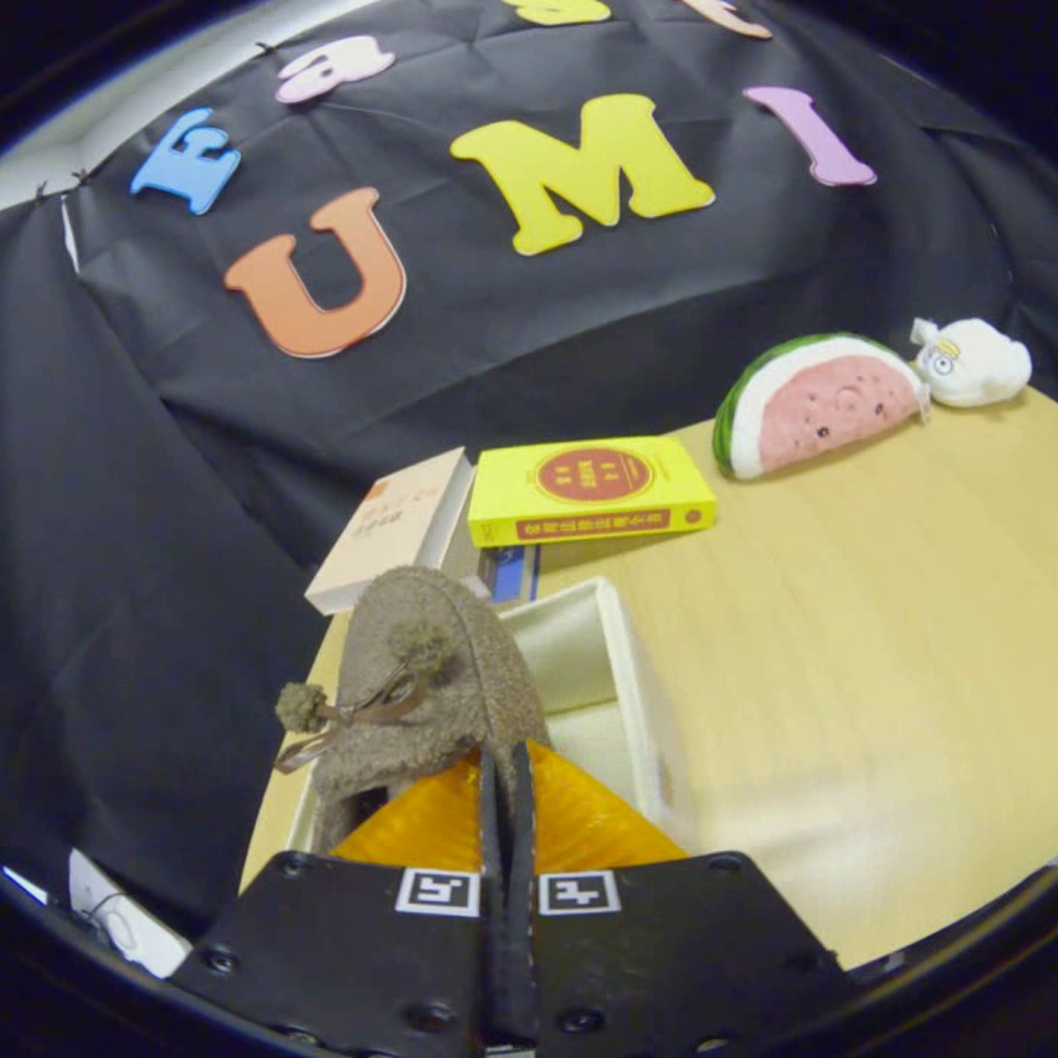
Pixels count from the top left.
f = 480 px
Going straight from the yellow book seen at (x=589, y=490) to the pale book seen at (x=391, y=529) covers 255 mm.
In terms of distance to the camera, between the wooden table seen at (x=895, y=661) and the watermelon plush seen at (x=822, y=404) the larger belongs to the watermelon plush.
